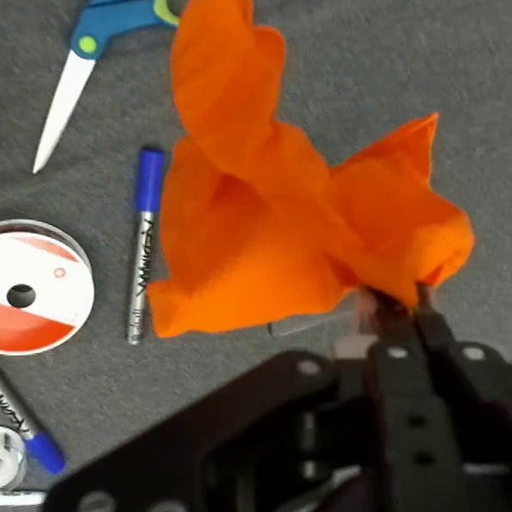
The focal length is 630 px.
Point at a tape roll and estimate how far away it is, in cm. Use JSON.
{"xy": [18, 279], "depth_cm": 44.2}
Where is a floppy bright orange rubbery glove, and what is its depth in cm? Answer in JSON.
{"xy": [290, 230], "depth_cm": 16.1}
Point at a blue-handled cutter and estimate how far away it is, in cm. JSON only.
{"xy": [110, 16], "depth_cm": 40.4}
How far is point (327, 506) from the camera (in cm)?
8.9
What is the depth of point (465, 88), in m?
0.52
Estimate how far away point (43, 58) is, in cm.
40.8
